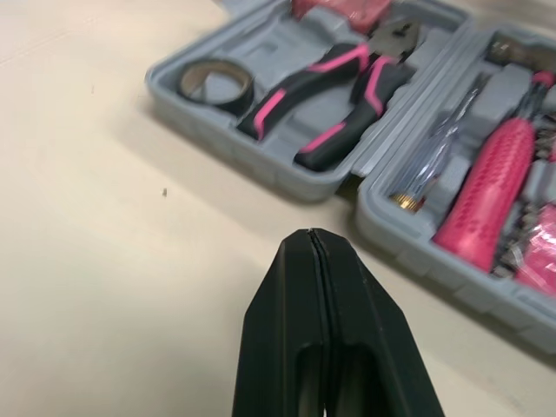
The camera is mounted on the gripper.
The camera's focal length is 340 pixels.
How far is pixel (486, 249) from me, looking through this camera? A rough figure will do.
Roughly 13 centimeters from the viewpoint.
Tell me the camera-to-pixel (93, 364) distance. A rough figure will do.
It's roughly 11 centimeters from the lens.
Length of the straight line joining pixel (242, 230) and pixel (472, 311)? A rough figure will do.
I'd say 9 centimeters.
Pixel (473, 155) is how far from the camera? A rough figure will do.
Somewhere near 17 centimeters.
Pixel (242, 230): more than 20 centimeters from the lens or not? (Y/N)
N
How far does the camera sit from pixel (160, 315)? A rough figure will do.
Its depth is about 12 centimeters.
